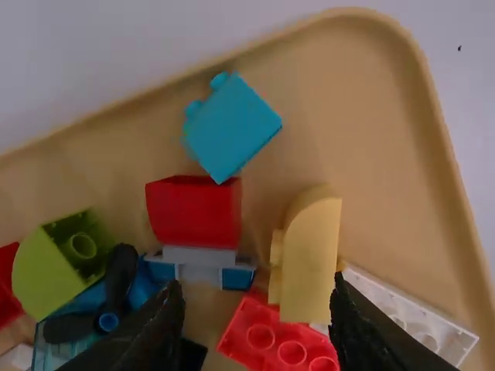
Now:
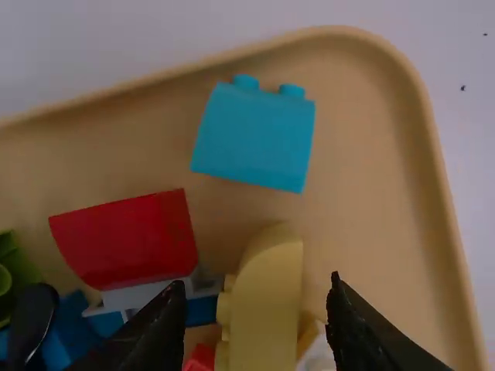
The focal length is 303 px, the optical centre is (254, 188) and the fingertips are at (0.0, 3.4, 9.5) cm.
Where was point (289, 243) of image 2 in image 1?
[328, 199]
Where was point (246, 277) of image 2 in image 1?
[292, 231]
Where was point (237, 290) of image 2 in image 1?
[286, 241]
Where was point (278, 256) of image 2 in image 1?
[318, 211]
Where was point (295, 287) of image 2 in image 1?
[334, 237]
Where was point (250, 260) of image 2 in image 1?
[295, 217]
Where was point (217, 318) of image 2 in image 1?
[271, 261]
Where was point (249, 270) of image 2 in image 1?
[294, 225]
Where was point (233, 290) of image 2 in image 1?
[284, 240]
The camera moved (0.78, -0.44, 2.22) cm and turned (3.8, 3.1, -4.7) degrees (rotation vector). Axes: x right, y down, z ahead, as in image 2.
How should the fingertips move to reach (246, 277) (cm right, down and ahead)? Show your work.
In image 1: (292, 231)
Lens distortion: small
Corrected for the turn = (292, 231) rotated by (-3.8, -3.1, 4.7) degrees = (271, 254)
Parallax in x = 271 - 246 = 25 px
Pixels from centre = 271 - 254 = 17 px
Depth = (focal length × move right - pixels from centre × move ahead) / parallax = (303 × 0.78 - 17 × 2.22) / 25 = (236.34 - 37.74) / 25 = 198.6 / 25 = 7.9 cm
Right of the camera = (x - centre x) × depth / focal length = (246 - 254) × 7.9 / 303 = -0.2 cm
Down from the camera = (y - centre y) × depth / focal length = (277 - 188) × 7.9 / 303 = 2.3 cm
Offset = (right, down, depth) - fingertips = (-0.2, 2.3, 7.9) - (0.0, 3.4, 9.5) = (-0.2, -1.1, -1.6) cm
Between the fingers? maybe
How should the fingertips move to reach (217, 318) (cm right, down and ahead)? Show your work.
In image 1: (271, 261)
Lens distortion: small
Corrected for the turn = (271, 261) rotated by (-3.8, -3.1, 4.7) degrees = (248, 283)
Parallax in y = 283 - 318 = -35 px
Pixels from centre = 283 - 188 = 95 px
Depth = (focal length × move down - pixels from centre × move ahead) / parallax = (303 × (-0.44) - 95 × 2.22) / (-35) = (-133.32 - 210.9) / (-35) = -344.22 / (-35) = 9.8 cm
Right of the camera = (x - centre x) × depth / focal length = (217 - 254) × 9.8 / 303 = -1.2 cm
Down from the camera = (y - centre y) × depth / focal length = (318 - 188) × 9.8 / 303 = 4.2 cm
Offset = (right, down, depth) - fingertips = (-1.2, 4.2, 9.8) - (0.0, 3.4, 9.5) = (-1.2, 0.8, 0.3) cm
Between the fingers? yes
